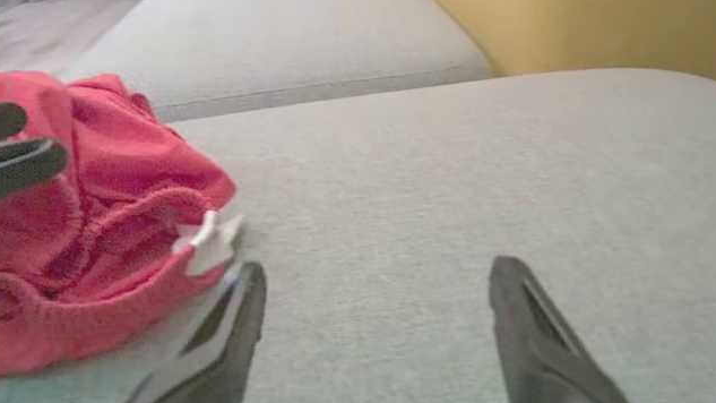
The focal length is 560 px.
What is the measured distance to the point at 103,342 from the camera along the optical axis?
216 millimetres

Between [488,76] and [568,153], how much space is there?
1.175ft

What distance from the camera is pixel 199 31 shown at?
0.745 meters

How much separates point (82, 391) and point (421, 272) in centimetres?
14.5

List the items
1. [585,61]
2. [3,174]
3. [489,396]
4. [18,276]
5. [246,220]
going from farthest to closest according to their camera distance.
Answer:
[585,61] → [246,220] → [18,276] → [489,396] → [3,174]

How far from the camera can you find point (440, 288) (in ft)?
0.783

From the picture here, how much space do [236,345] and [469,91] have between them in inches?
15.33

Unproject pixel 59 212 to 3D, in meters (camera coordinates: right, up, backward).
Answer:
(-0.120, -0.004, -0.225)

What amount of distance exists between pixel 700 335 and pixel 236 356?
19.3 cm

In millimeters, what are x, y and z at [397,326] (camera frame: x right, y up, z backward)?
(16, -51, -223)

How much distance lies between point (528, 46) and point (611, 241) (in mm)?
466

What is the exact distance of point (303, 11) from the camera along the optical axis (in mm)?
779

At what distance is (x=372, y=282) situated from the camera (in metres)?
0.246

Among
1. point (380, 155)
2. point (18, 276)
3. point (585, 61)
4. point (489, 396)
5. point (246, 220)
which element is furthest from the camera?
point (585, 61)

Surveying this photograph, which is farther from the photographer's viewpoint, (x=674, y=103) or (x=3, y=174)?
(x=674, y=103)

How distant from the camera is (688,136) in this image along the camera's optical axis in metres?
0.346

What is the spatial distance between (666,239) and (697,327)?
0.188 feet

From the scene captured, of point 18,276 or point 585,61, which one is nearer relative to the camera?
point 18,276

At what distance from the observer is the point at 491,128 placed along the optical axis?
37.6 centimetres

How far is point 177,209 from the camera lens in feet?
0.817

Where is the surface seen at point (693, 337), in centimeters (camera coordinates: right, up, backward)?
(12.9, -5.2, -20.7)

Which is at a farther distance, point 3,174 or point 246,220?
point 246,220

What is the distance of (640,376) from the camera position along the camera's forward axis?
19.5 cm
